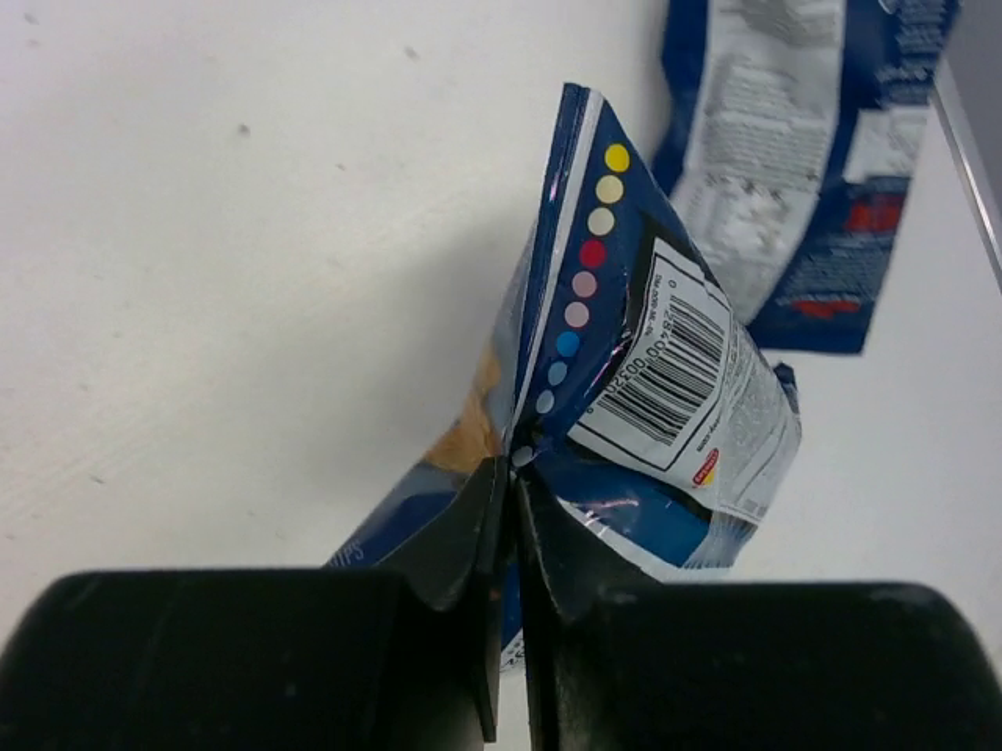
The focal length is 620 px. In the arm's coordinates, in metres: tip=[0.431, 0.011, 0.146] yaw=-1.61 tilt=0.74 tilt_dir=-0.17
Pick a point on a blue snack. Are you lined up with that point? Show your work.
Blue snack: at (658, 391)
Where the gripper would land if it went straight down: (475, 381)
Error right in the image ≈ 0.040 m
Error up in the image ≈ 0.014 m
Image right, in the arm's axes = (cos(yaw), sin(yaw)) = (cos(-1.61), sin(-1.61)) = (-0.039, -0.999)
Image up, in the arm's axes = (-sin(yaw), cos(yaw)) = (0.999, -0.039)
Move = error right * image right + error up * image up = 0.040 * (-0.039, -0.999) + 0.014 * (0.999, -0.039) = (0.012, -0.041) m
Target = tip + move = (0.431, 0.011) + (0.012, -0.041) = (0.443, -0.030) m
Distance to move = sqrt(0.012^2 + (-0.041)^2) = 0.043 m
Lined up (within 0.02 m)? 0.043 >= 0.02, so no
